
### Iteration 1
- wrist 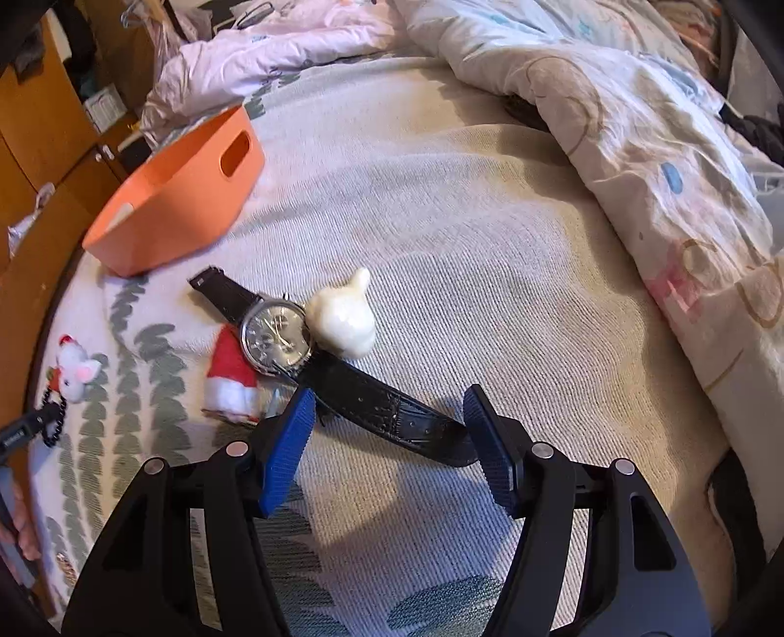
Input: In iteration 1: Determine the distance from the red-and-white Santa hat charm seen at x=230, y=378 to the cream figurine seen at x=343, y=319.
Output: 59 millimeters

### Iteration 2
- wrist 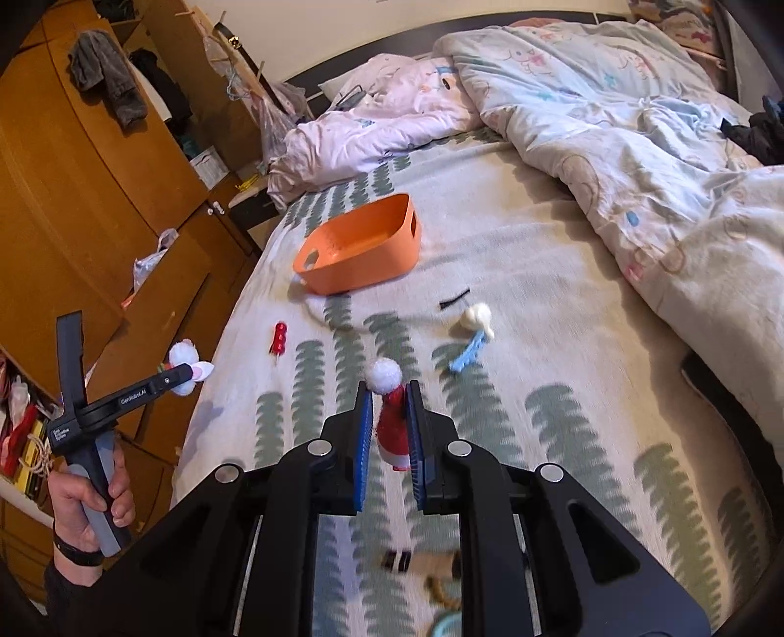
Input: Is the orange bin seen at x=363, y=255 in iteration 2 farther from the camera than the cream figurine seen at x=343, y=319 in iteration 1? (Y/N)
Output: Y
